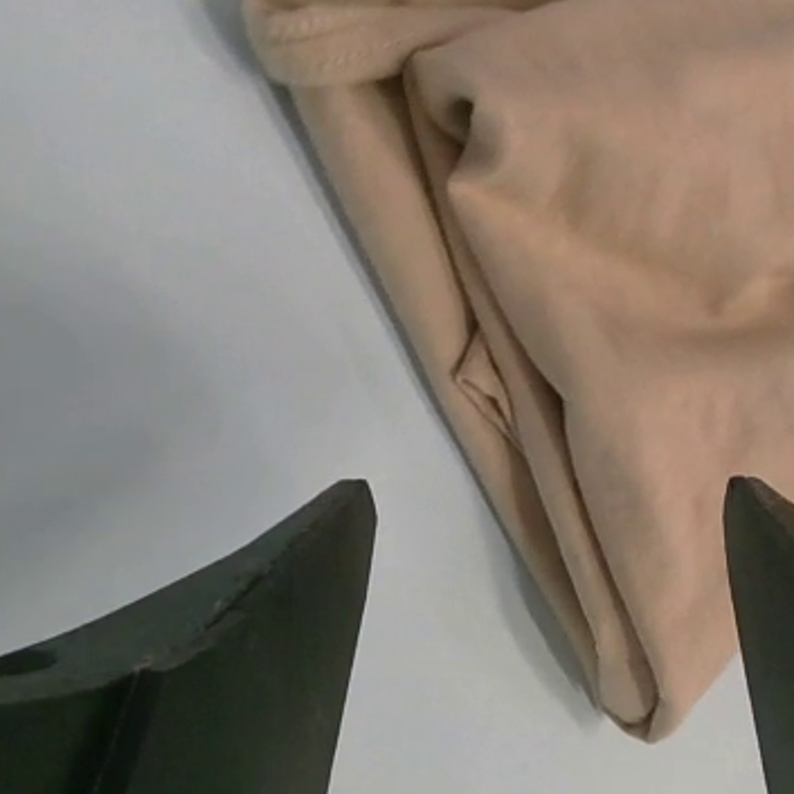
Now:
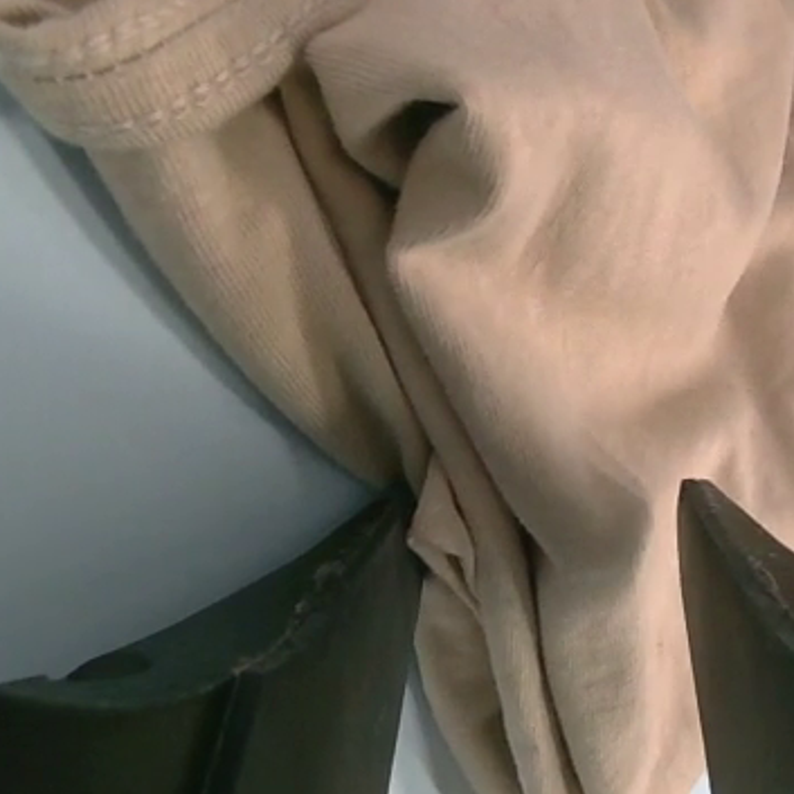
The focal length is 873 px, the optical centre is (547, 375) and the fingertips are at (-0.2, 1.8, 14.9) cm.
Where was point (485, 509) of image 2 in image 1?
[525, 364]
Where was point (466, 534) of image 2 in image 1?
[500, 383]
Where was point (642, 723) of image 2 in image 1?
[662, 549]
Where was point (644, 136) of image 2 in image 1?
[638, 141]
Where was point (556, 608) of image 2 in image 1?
[581, 444]
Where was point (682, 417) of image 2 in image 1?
[715, 341]
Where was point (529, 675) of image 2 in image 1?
[566, 497]
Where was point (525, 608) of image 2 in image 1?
[556, 443]
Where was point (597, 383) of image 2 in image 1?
[617, 299]
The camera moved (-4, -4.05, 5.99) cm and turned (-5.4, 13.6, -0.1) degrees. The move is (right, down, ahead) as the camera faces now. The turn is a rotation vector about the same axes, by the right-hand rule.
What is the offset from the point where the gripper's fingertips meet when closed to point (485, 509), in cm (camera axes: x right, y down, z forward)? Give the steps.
Same point in image 1: (525, 364)
Lens distortion: small
Without the rotation = (525, 364) rotated by (5.4, -13.6, 0.1) degrees = (312, 279)
Shift in y = 279 - 509 = -230 px
Pixels from centre = 279 - 375 = -96 px
Depth = (focal length × move down - pixels from centre × move ahead) / shift = (873 × (-4.05) - (-96) × 5.99) / (-230) = (-3535.65 - (-575.04)) / (-230) = -2960.61 / (-230) = 12.9 cm
Right of the camera = (x - centre x) × depth / focal length = (485 - 547) × 12.9 / 873 = -0.9 cm
Down from the camera = (y - centre y) × depth / focal length = (509 - 375) × 12.9 / 873 = 2.0 cm
From the fingertips = (right, down, depth) - fingertips = (-0.9, 2.0, 12.9) - (-0.2, 1.8, 14.9) = (-0.7, 0.2, -2.0) cm
Would closing now pinch that exact spot? maybe
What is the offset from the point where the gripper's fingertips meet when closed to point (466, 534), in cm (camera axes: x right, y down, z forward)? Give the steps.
Same point in image 1: (500, 383)
Lens distortion: small
Without the rotation = (500, 383) rotated by (5.4, -13.6, 0.1) degrees = (285, 298)
Shift in y = 298 - 534 = -236 px
Pixels from centre = 298 - 375 = -77 px
Depth = (focal length × move down - pixels from centre × move ahead) / shift = (873 × (-4.05) - (-77) × 5.99) / (-236) = (-3535.65 - (-461.23)) / (-236) = -3074.42 / (-236) = 13.0 cm
Right of the camera = (x - centre x) × depth / focal length = (466 - 547) × 13.0 / 873 = -1.2 cm
Down from the camera = (y - centre y) × depth / focal length = (534 - 375) × 13.0 / 873 = 2.4 cm
From the fingertips = (right, down, depth) - fingertips = (-1.2, 2.4, 13.0) - (-0.2, 1.8, 14.9) = (-1.0, 0.6, -1.9) cm
Would closing now pinch that exact spot? maybe
